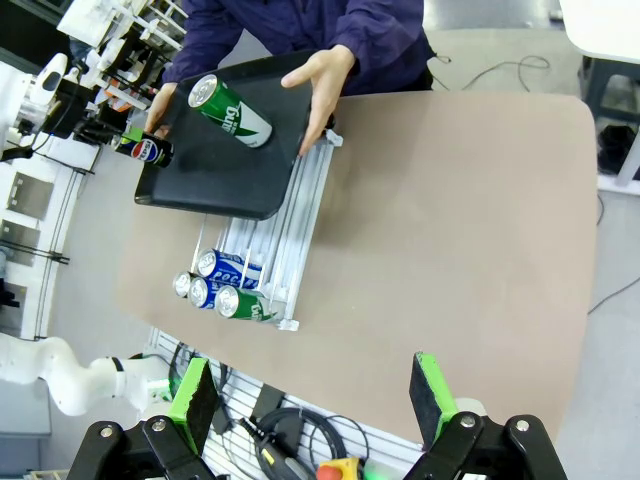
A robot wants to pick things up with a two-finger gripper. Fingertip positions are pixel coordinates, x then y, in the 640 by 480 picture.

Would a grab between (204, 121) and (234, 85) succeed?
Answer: Yes

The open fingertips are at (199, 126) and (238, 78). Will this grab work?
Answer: Yes

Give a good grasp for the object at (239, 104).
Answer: [[202, 122], [234, 82]]

